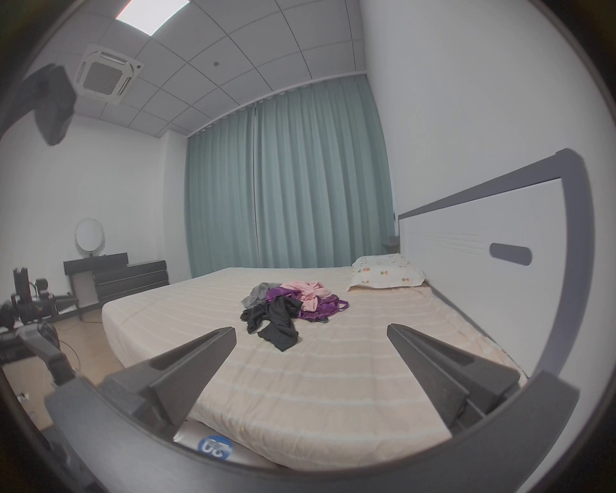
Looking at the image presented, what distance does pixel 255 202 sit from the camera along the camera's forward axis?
2.150m

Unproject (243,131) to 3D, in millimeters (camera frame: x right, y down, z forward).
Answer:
(-962, -1742, 2116)

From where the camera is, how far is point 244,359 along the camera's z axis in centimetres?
40.7

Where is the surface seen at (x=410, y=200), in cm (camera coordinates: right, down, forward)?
(73.8, -33.1, 105.6)

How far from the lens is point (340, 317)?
0.621 meters

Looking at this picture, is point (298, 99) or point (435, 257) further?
point (298, 99)

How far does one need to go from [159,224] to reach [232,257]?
1457 mm

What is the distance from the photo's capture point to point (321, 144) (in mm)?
1825

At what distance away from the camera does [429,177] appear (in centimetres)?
70.3

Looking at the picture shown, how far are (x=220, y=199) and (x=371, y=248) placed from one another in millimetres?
2238

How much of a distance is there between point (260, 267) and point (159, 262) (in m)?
1.805

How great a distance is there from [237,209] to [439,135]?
2.334 metres

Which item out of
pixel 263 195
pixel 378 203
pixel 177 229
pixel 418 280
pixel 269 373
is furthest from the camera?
pixel 177 229

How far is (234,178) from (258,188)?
18.90 inches

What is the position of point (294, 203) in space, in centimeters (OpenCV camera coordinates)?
(-15.6, -53.6, 199.3)

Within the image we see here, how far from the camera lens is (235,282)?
4.181 feet

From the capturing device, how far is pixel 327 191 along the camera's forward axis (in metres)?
1.863

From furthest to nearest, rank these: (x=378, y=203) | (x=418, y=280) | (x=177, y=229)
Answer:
(x=177, y=229) → (x=378, y=203) → (x=418, y=280)

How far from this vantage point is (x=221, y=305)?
32.28 inches

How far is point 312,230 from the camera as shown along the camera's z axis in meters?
1.962

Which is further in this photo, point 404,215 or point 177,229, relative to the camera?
point 177,229

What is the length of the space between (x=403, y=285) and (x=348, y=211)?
118.2 centimetres

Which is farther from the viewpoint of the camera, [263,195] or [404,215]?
[263,195]
